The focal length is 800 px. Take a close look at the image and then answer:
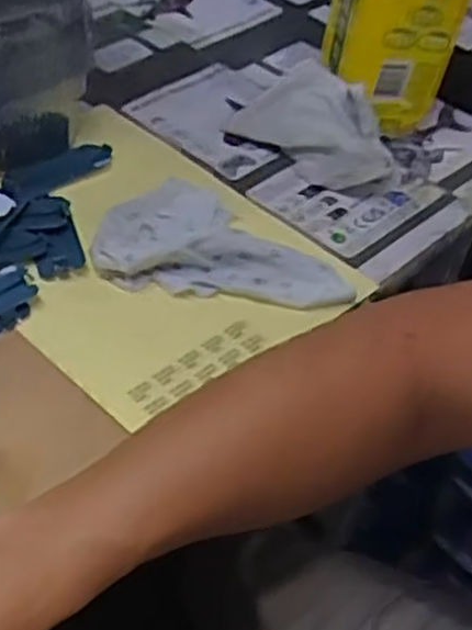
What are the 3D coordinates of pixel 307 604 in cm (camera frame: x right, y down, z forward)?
(5.8, 23.3, 62.5)

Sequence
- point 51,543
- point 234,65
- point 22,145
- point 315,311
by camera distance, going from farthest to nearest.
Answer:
1. point 234,65
2. point 22,145
3. point 315,311
4. point 51,543

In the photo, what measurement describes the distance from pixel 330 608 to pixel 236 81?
0.449 metres

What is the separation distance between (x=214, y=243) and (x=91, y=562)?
25.6cm

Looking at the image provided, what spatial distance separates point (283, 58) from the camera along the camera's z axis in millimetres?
756

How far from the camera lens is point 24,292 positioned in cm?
50.4

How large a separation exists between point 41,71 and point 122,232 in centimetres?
12.2

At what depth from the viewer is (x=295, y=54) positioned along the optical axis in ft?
2.483

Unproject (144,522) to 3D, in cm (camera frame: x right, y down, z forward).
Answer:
(-4.2, 9.5, 35.5)

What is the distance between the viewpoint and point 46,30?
550 mm

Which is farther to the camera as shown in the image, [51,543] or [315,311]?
[315,311]

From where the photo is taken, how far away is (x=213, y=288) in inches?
21.06

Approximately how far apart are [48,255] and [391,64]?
29.9 centimetres

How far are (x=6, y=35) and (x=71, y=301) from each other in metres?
0.172

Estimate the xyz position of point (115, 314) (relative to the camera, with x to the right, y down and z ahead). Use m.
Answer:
(-0.077, 0.001, 0.509)

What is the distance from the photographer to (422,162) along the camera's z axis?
2.209ft

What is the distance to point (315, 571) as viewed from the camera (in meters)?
0.647

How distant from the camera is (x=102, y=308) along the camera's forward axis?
513mm

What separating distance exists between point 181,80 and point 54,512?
1.545 ft

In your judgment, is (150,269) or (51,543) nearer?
(51,543)

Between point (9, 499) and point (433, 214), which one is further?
point (433, 214)

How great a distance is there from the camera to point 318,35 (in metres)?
0.817

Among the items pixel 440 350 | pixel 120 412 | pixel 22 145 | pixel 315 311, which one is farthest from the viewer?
pixel 22 145
